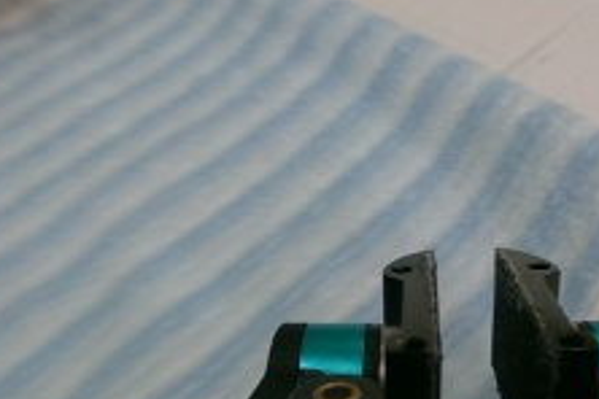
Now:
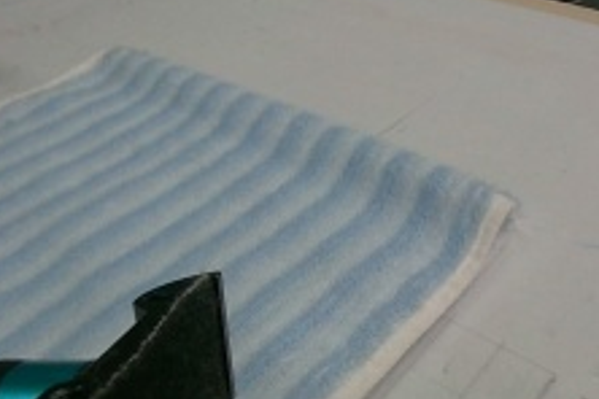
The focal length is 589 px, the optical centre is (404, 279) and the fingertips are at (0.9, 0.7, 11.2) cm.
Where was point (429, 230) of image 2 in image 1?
[576, 217]
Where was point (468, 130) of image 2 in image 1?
out of view
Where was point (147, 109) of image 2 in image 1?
[207, 15]
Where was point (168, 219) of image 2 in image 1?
[228, 192]
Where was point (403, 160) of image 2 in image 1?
[550, 114]
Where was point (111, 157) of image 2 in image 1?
[163, 93]
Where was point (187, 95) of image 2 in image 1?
out of view
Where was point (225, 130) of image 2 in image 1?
[305, 54]
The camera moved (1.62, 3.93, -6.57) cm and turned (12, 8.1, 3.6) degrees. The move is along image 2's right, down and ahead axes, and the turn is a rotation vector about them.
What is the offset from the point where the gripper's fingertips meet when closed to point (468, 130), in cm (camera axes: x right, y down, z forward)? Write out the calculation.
In image 1: out of view, so can't triangulate
Depth by eye ≈ 28.6 cm
Right of the camera = (x - centre x) · depth / focal length = (468 - 404) · 28.6 / 589 = 3.1 cm
Down from the camera = (y - centre y) · depth / focal length = (130 - 279) · 28.6 / 589 = -7.2 cm
Offset = (right, down, depth) - fingertips = (3.1, -7.2, 28.6) - (0.9, 0.7, 11.2) = (2.2, -7.9, 17.4) cm
Between the fingers? no
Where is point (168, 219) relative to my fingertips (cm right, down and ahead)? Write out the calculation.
In image 1: (228, 192)
Lens distortion: small
Without the rotation = (228, 192) rotated by (-12, -8.1, -3.6) degrees = (133, 329)
Parallax in y = 329 - 219 = 110 px
Pixels from centre = 329 - 279 = 50 px
Depth = (focal length · move down - pixels from centre · move ahead) / parallax = (589 · 3.93 - 50 · (-6.57)) / 110 = (2314.77 - (-328.5)) / 110 = 2643.27 / 110 = 24.0 cm
Right of the camera = (x - centre x) · depth / focal length = (168 - 404) · 24.0 / 589 = -9.6 cm
Down from the camera = (y - centre y) · depth / focal length = (219 - 279) · 24.0 / 589 = -2.4 cm
Offset = (right, down, depth) - fingertips = (-9.6, -2.4, 24.0) - (0.9, 0.7, 11.2) = (-10.5, -3.1, 12.8) cm
Between the fingers? no
